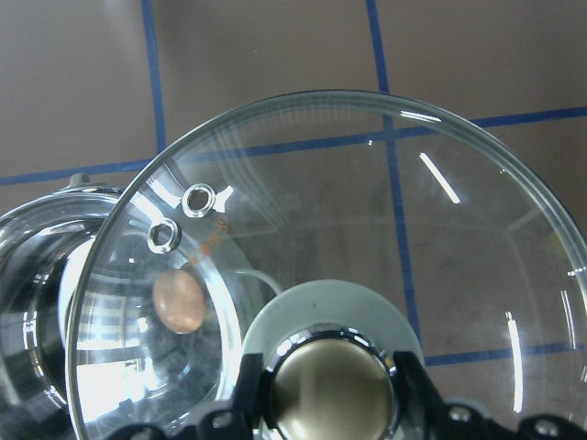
does point x=2, y=49 exceed 30 centimeters in distance from the camera yep
In terms of distance to the camera, which is greater: point x=223, y=413 or point x=21, y=261? Point x=21, y=261 sits farther back.
distance camera point x=491, y=94
(in centimetres) The depth is 44.8 centimeters.
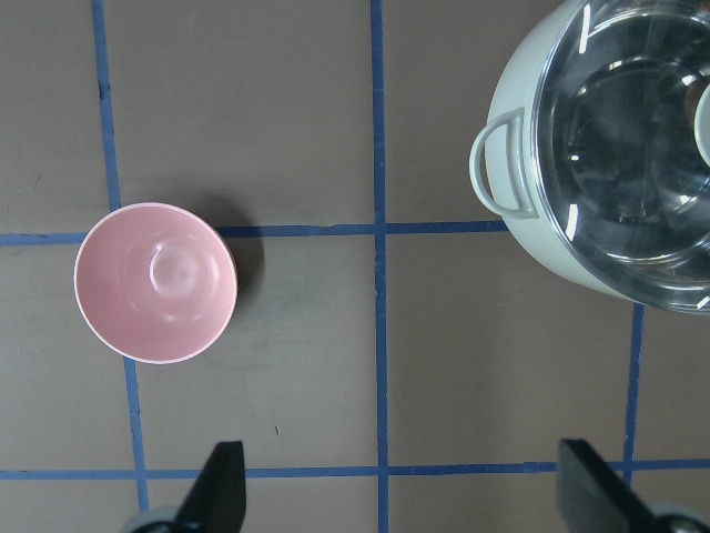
does point x=563, y=76 exceed 50 centimeters in distance from the camera nope
In terms of distance to the camera, which is greater: point x=587, y=448 or point x=396, y=275? Point x=396, y=275 sits farther back.
distance camera point x=279, y=210
(in centimetres) The depth is 46.7 centimeters.
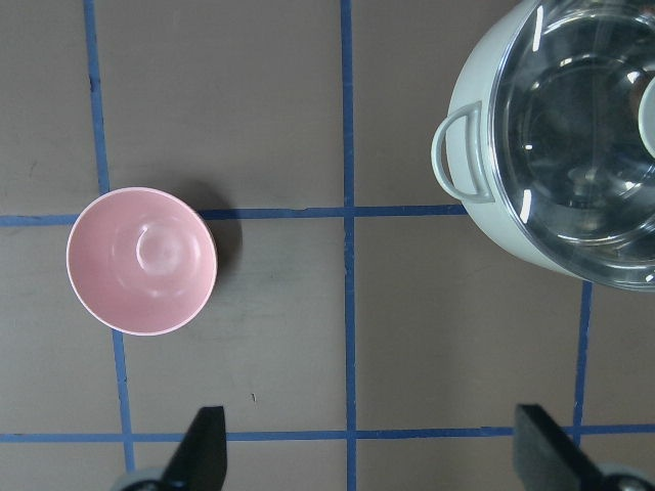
does point x=636, y=178 exceed 30 centimeters in distance from the camera yep
distance camera point x=318, y=63
(in centimetres) The depth is 44.7 centimeters.
